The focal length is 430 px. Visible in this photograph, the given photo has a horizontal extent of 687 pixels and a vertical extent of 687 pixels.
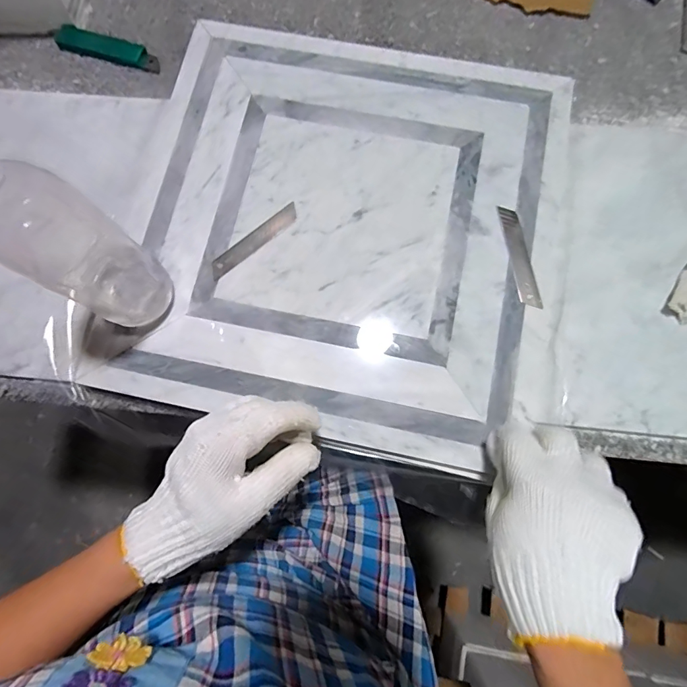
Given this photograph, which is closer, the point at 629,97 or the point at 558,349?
the point at 558,349

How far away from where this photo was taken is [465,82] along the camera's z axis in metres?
0.448

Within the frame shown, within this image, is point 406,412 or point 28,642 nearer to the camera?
point 28,642

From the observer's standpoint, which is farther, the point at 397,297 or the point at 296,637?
the point at 397,297

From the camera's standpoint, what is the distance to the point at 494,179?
420 mm

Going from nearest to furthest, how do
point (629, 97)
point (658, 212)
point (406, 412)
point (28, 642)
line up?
point (28, 642) → point (406, 412) → point (658, 212) → point (629, 97)

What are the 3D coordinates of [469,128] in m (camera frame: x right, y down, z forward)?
(0.126, -0.217, 0.433)

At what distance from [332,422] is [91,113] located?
418 mm

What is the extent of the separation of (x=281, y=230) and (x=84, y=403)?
245 millimetres

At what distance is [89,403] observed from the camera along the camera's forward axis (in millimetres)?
401

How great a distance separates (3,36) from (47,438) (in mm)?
1063

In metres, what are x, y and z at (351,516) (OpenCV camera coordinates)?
(0.008, 0.176, 0.437)

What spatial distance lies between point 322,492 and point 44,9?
0.596 metres

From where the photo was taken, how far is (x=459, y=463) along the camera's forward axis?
35.9cm

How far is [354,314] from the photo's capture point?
391 mm

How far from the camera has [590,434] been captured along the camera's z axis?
385mm

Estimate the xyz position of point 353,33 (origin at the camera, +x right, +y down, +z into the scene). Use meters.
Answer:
(0.011, -0.354, 0.491)

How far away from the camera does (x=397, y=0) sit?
1.642 ft

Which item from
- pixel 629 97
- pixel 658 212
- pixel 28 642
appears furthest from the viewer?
pixel 629 97

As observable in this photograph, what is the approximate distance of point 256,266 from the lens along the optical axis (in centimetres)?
40.1

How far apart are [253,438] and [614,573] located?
0.235 metres

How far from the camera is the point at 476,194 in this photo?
41.6 cm

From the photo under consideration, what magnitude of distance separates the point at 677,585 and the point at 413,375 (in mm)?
1346
